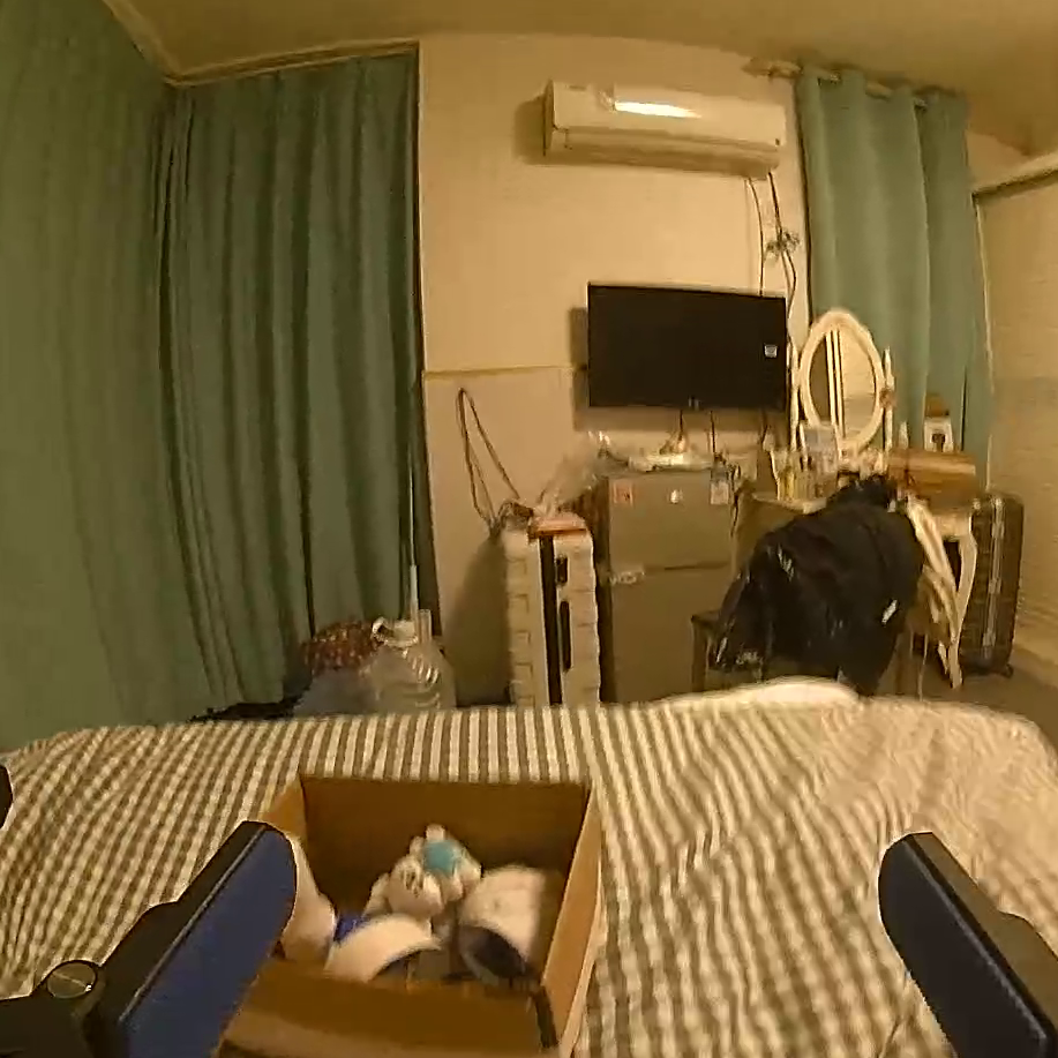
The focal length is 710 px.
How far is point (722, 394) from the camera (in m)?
2.391
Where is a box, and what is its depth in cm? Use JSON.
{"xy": [420, 1036], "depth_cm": 29.7}
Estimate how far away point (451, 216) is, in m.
2.142
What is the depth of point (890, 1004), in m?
0.369
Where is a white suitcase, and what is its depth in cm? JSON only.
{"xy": [548, 568], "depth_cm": 206.2}
